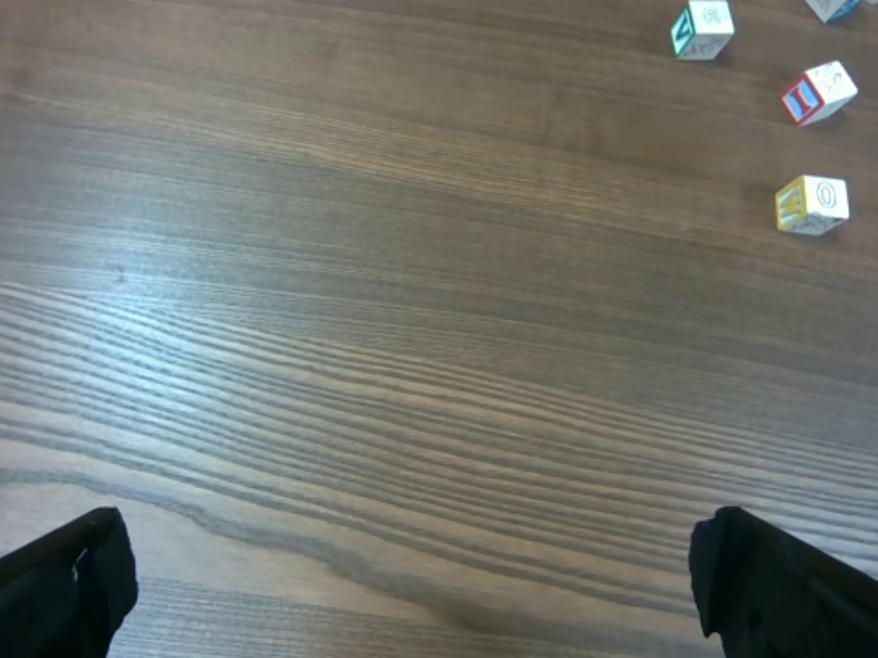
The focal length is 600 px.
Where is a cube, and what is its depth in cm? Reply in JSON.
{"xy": [813, 200], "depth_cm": 39.7}
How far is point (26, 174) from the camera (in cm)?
38.5
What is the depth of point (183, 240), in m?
0.383
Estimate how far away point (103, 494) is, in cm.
33.8
